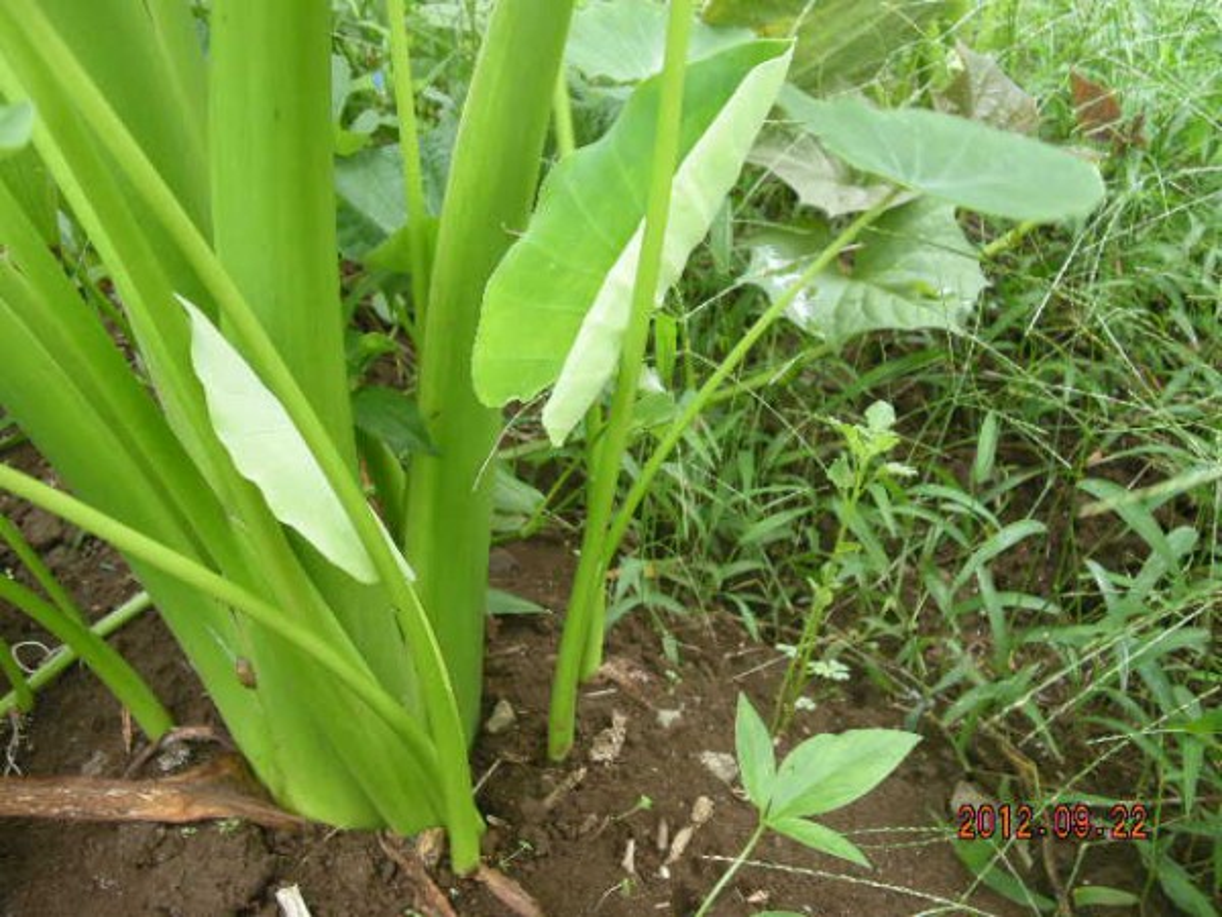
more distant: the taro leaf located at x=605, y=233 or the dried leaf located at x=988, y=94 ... the dried leaf
